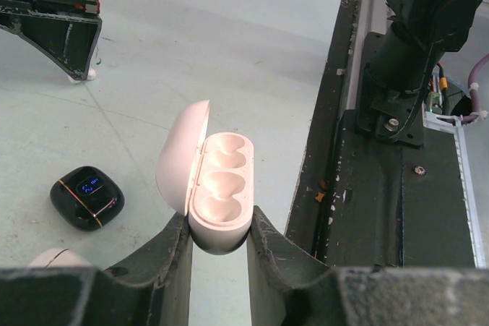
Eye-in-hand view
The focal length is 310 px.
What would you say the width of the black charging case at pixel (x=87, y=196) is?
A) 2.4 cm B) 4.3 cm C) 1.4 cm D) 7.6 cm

B

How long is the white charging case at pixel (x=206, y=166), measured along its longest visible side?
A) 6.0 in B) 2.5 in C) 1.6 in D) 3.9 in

B

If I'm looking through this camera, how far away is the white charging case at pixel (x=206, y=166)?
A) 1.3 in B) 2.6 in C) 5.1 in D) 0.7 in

C

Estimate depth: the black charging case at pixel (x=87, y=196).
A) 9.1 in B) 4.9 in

A

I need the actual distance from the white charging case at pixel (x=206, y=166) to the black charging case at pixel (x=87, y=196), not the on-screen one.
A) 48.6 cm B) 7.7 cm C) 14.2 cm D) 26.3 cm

C

